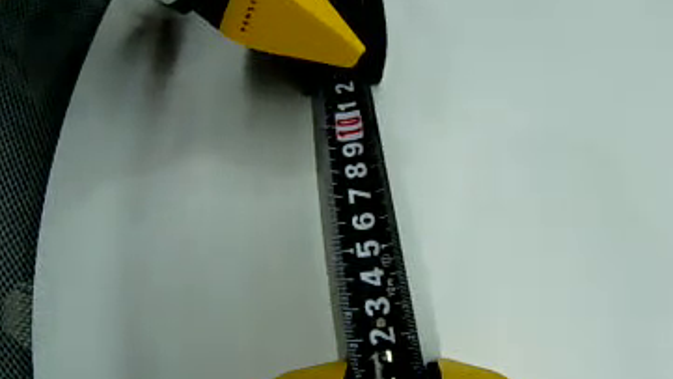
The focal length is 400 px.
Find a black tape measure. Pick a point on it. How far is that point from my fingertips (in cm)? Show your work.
Where the fingertips would meet: at (404, 345), depth ~ 12.5 cm
Black tape measure: at (373, 305), depth ~ 11.2 cm
Ahead = object depth - fingertip depth = 11.2 - 12.5 = -1.3 cm
Right of the fingertips ~ -1.0 cm
Down from the fingertips ~ -2.0 cm
Total distance = sqrt(ahead**2 + right**2 + down**2) = sqrt((-1.3)**2 + (-1.0)**2 + (-2.0)**2) = 2.6 cm
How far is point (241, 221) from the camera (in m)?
0.151
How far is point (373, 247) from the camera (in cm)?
12.0
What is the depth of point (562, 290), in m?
0.137
